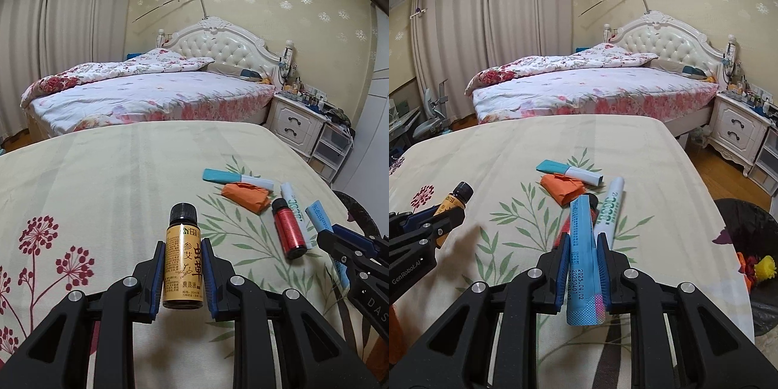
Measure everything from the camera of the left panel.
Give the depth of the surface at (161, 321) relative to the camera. Approximately 11.0 centimetres.
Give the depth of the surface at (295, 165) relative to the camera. Approximately 29.6 centimetres.
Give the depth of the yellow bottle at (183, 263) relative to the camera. Approximately 9.6 centimetres.
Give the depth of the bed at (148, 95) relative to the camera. Approximately 55.7 centimetres.
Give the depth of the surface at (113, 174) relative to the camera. Approximately 22.1 centimetres.
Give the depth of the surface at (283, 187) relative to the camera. Approximately 22.4 centimetres.
